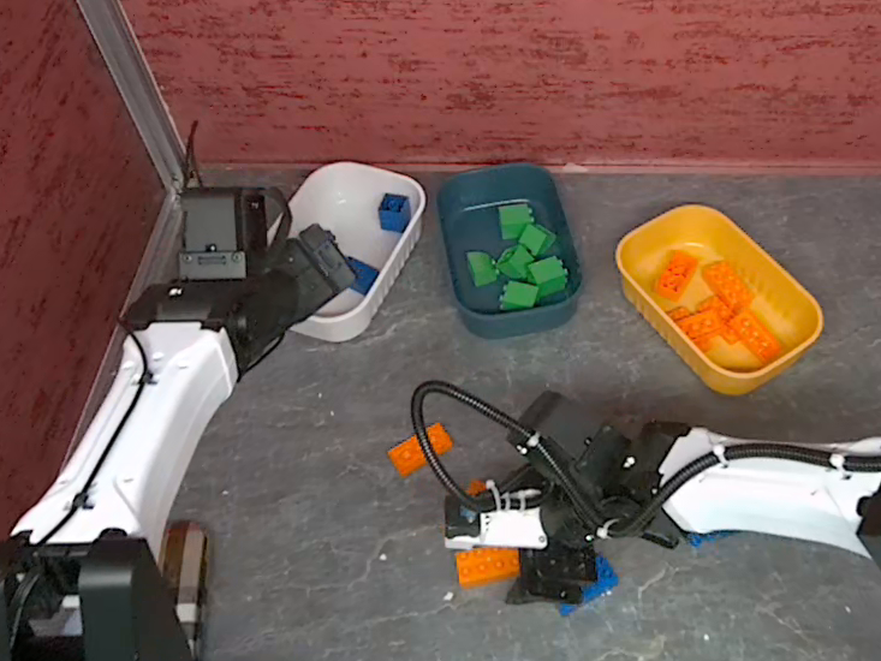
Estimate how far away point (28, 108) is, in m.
0.94
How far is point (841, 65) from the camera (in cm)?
112.2
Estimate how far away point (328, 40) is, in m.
1.10
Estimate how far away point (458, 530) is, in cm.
76.1
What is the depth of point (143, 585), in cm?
43.5
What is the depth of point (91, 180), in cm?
106.7
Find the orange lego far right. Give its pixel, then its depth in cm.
(737, 293), 108.0 cm
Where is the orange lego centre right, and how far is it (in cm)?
(708, 333), 104.5 cm
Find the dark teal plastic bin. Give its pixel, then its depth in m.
(516, 268), 1.104 m
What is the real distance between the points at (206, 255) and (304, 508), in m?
0.38
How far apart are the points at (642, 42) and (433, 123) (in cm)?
31.6
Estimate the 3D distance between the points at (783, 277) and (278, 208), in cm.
60.2
